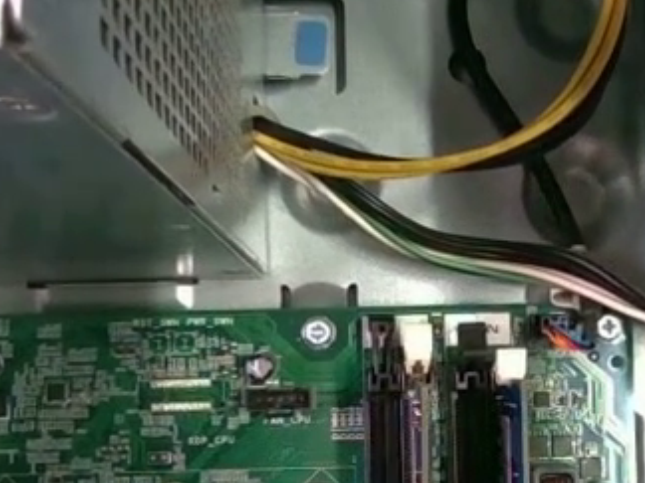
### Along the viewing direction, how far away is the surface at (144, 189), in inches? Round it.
4

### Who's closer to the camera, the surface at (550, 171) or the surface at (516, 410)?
surface at (516, 410)

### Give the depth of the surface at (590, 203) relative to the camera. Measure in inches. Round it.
8

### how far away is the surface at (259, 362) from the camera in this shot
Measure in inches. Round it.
8

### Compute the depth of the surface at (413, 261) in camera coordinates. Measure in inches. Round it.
8

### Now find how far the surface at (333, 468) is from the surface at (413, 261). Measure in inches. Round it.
2

